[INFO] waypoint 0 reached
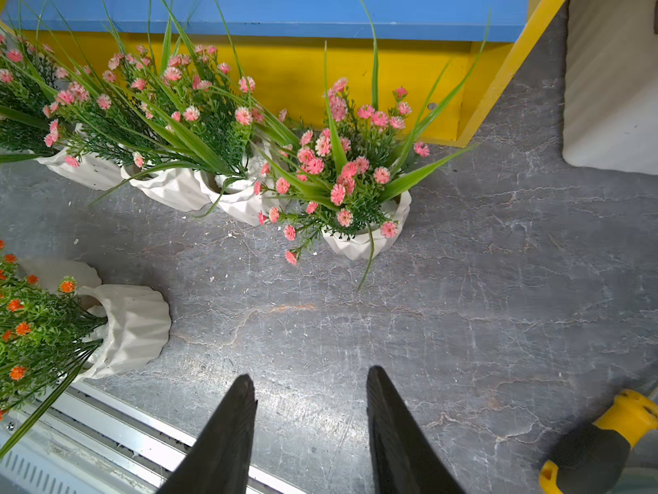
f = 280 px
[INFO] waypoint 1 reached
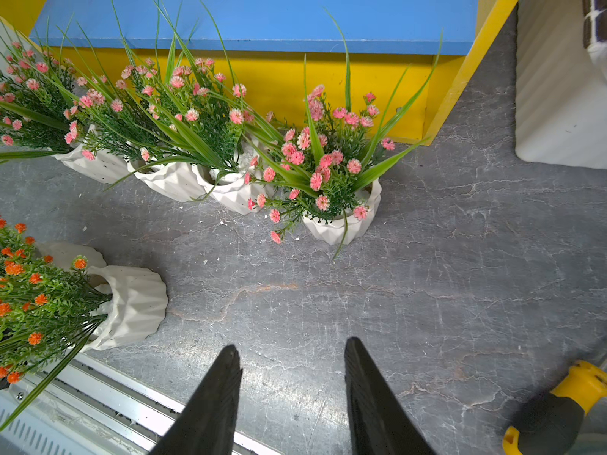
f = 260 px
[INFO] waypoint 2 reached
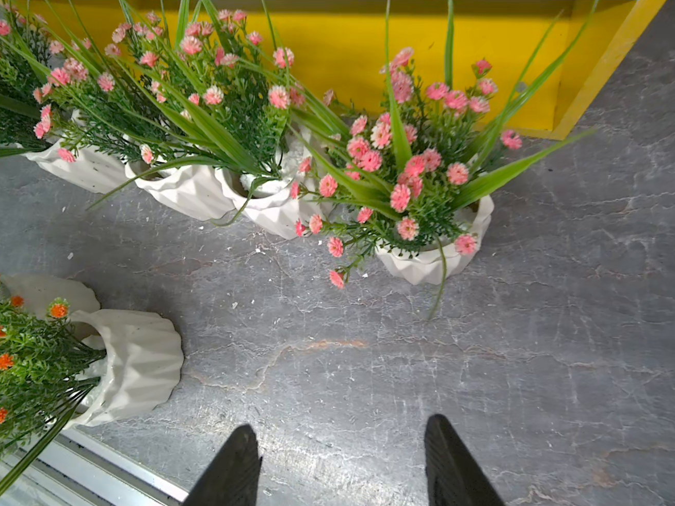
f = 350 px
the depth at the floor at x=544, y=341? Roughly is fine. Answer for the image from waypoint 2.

About 0.27 m from the camera.

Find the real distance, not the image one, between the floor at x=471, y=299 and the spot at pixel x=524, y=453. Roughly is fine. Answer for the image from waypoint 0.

Around 0.13 m.

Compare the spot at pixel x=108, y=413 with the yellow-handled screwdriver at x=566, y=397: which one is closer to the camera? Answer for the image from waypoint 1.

Going with the yellow-handled screwdriver at x=566, y=397.

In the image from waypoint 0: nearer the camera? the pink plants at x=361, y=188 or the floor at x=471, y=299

That's the pink plants.

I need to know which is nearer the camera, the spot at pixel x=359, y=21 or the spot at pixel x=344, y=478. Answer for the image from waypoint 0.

It looks like the spot at pixel x=359, y=21 is nearer.

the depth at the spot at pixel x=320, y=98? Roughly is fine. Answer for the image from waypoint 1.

The spot at pixel x=320, y=98 sits about 0.19 m away.

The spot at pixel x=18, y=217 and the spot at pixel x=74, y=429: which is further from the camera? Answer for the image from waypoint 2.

My answer is the spot at pixel x=18, y=217.

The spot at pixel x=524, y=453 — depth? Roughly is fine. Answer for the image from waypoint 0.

Roughly 0.27 m from the viewpoint.

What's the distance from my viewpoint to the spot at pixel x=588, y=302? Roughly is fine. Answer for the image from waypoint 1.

Estimated at 0.28 m.

